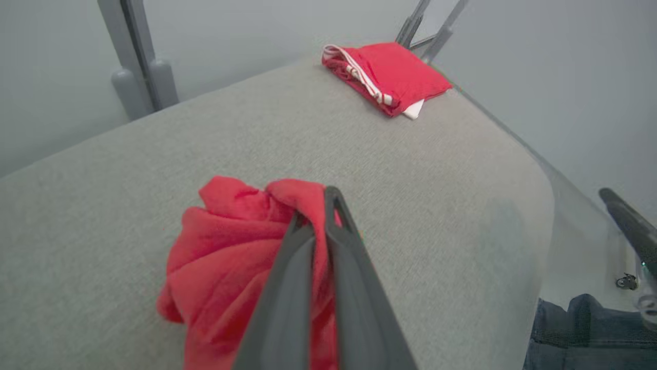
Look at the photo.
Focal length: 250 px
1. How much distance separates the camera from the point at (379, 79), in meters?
Approximately 0.39 meters
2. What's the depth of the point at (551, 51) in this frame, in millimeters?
Approximately 785 millimeters
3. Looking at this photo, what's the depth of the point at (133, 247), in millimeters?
Approximately 200 millimeters
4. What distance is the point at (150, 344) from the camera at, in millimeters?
Approximately 171 millimeters
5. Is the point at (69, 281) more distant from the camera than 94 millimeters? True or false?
True
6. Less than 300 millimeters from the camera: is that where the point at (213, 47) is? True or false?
False
